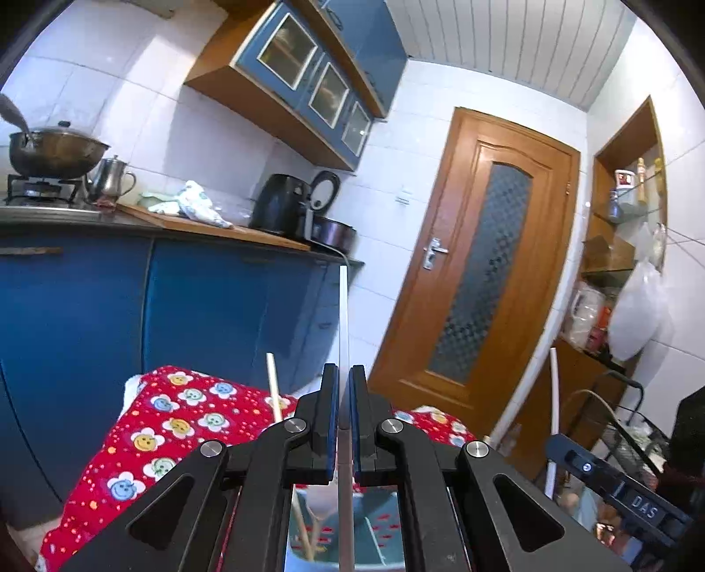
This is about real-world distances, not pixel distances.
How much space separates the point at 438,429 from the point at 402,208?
130.2cm

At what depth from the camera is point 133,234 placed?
398 mm

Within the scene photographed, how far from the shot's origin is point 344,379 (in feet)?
0.373

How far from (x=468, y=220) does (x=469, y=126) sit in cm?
62.1

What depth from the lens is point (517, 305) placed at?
50.50 inches

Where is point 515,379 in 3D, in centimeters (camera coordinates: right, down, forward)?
(96.7, 44.8, 129.6)

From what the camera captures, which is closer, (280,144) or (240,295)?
(240,295)

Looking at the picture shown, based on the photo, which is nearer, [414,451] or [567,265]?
[414,451]

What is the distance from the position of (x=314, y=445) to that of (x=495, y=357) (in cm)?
155.0

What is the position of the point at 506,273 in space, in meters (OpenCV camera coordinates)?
(0.873, -0.154, 1.296)

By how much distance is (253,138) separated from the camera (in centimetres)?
110.8

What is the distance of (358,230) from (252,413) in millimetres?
1387

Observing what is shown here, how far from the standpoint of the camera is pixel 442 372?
57.44 inches

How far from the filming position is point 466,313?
1391 mm

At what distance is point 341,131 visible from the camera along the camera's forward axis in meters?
1.219

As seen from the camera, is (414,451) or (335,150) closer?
(414,451)

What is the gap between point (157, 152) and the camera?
71.7 cm
